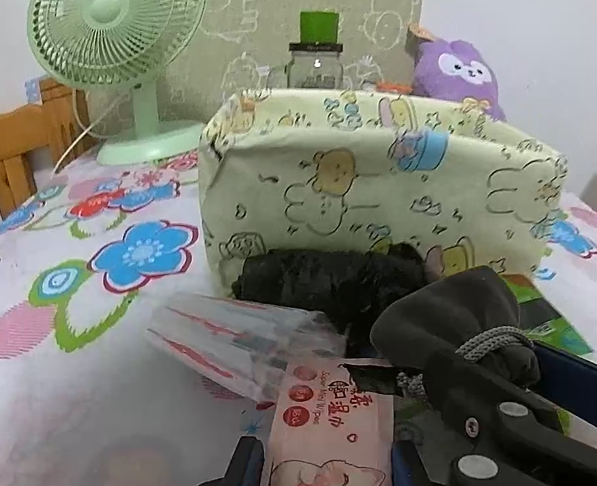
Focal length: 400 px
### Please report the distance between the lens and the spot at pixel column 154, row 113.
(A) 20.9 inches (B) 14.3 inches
(A) 20.9 inches

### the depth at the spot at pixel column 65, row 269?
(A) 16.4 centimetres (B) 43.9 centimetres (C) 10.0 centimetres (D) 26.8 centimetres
(D) 26.8 centimetres

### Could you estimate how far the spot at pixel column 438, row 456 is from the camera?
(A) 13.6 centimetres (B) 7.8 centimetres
(A) 13.6 centimetres

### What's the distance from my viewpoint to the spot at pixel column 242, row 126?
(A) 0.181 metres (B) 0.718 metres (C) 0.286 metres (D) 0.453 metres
(C) 0.286 metres

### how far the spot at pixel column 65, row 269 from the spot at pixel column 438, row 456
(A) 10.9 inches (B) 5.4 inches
(A) 10.9 inches

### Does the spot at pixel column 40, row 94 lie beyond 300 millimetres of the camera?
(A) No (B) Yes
(B) Yes

